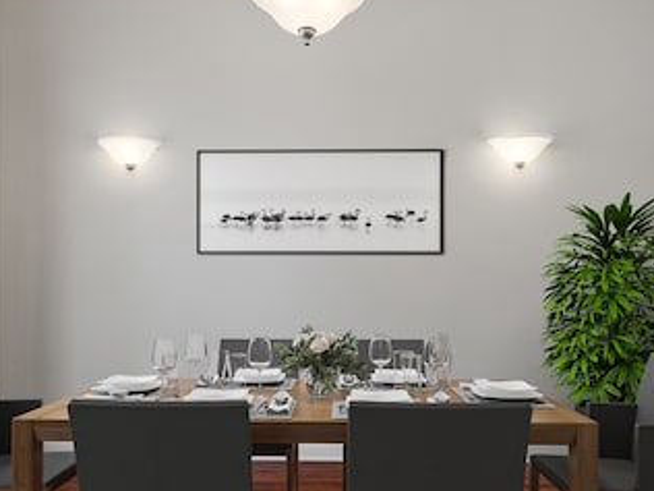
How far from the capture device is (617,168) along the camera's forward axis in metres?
4.32

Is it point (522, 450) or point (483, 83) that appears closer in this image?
point (522, 450)

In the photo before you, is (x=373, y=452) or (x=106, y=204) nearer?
(x=373, y=452)

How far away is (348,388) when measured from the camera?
2.58 meters

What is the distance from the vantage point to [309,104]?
436cm

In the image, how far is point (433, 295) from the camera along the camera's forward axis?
4279 mm

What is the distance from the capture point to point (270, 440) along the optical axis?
2.00 metres

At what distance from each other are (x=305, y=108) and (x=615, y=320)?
7.32 feet

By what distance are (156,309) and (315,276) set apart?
3.42ft

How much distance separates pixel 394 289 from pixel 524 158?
3.74 feet

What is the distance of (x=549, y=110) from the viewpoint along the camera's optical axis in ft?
14.2

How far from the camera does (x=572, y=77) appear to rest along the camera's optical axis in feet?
14.3

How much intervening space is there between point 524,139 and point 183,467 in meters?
3.24

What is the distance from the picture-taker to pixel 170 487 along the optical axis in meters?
1.62

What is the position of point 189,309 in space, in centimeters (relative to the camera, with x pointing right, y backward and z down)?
(-88, -431, 42)

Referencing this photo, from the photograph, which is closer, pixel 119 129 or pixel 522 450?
pixel 522 450

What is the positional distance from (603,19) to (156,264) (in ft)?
10.6

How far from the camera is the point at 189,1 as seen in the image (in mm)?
4408

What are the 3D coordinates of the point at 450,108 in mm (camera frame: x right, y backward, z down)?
(778, -4349, -856)

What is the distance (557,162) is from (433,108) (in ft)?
2.80

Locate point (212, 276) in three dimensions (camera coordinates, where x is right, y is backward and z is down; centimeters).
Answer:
(-73, -432, 20)
